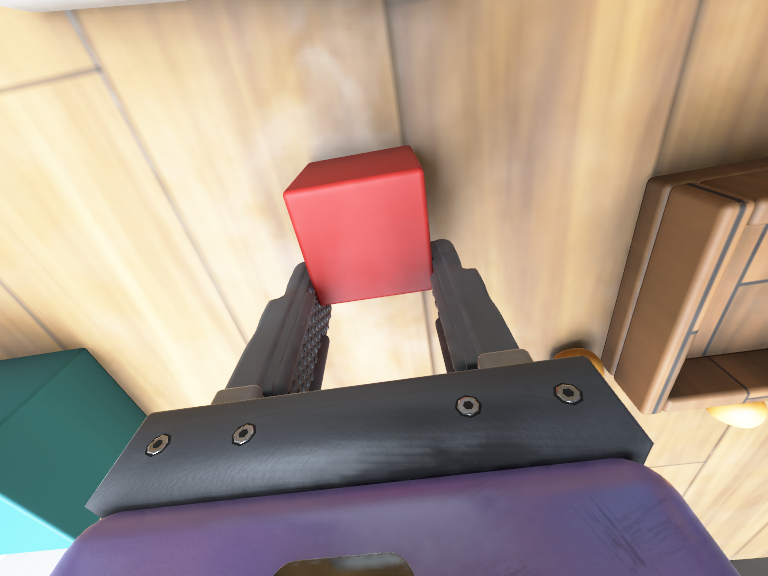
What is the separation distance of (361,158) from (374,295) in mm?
59

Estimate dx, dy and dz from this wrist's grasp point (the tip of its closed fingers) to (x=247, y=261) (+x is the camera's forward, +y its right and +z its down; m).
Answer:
(0.028, -0.073, -0.009)

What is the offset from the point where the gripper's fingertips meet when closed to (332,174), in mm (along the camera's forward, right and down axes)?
(-32, -16, -37)

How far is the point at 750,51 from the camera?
13.3cm

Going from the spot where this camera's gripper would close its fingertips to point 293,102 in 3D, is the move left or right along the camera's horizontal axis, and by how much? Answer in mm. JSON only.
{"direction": "left", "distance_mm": 36}

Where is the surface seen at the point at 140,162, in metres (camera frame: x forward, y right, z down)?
(0.152, -0.115, -0.059)

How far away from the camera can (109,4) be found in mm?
116

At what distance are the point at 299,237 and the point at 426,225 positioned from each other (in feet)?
0.156

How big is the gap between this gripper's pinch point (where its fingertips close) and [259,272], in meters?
0.075

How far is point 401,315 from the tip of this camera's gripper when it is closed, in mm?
57

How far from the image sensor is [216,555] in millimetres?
45

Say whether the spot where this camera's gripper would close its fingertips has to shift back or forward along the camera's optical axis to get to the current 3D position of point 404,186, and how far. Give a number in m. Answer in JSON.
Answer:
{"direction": "back", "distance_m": 0.043}

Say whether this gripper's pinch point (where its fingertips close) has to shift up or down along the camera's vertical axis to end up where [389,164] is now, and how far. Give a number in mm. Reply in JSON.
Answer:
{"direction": "up", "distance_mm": 40}

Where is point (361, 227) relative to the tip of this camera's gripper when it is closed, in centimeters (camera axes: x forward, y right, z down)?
(-3.5, -0.5, -1.7)

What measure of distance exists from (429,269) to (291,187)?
0.197 feet

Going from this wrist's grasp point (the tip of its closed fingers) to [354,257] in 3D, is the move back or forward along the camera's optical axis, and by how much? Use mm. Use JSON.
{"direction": "back", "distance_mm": 28}

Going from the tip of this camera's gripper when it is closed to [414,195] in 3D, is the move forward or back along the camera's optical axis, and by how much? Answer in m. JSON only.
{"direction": "back", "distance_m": 0.041}

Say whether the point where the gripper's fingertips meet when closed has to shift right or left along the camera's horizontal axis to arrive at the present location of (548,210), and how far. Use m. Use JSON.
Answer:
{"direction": "right", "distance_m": 0.089}

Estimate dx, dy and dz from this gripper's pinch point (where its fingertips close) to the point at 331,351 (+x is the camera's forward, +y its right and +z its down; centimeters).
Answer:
(6.6, -3.2, 4.9)

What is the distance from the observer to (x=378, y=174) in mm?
110
